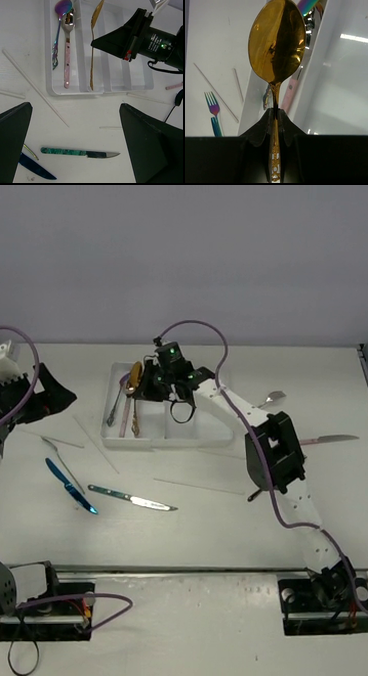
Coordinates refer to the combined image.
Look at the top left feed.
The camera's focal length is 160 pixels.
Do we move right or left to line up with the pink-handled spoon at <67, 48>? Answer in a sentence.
Measured against the claw, the pink-handled spoon at <67, 48> lies left.

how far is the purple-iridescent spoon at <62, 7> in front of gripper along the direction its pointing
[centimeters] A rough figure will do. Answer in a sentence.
Measured along the approach axis, the fingertips are short of the purple-iridescent spoon at <62, 7> by 32 cm.

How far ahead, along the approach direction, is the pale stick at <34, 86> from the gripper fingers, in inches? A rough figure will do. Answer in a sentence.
Depth-wise, along the approach, the pale stick at <34, 86> lies in front of the fingers by 6 in.

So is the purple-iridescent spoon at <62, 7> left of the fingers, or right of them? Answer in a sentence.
Compared with the jaws, the purple-iridescent spoon at <62, 7> is off to the left.

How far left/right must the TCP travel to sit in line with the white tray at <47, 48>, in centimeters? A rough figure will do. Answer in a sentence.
The off-center distance of the white tray at <47, 48> from the gripper centerline is 8 cm left.

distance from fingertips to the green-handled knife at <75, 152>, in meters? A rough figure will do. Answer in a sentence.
Measured from the fingertips, the green-handled knife at <75, 152> is 0.28 m away.

